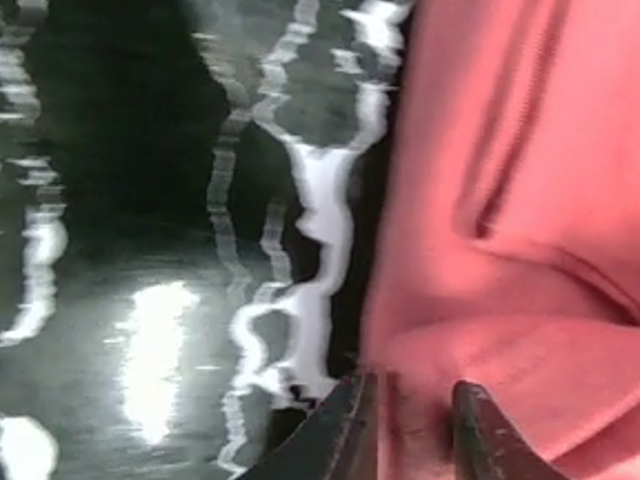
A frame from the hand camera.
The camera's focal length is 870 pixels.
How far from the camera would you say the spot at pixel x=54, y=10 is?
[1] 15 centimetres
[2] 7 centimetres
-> [1]
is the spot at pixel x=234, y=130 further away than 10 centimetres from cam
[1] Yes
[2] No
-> [1]
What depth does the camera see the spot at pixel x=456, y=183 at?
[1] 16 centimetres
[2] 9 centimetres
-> [1]
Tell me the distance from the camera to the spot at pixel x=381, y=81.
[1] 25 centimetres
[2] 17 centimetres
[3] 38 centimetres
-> [2]
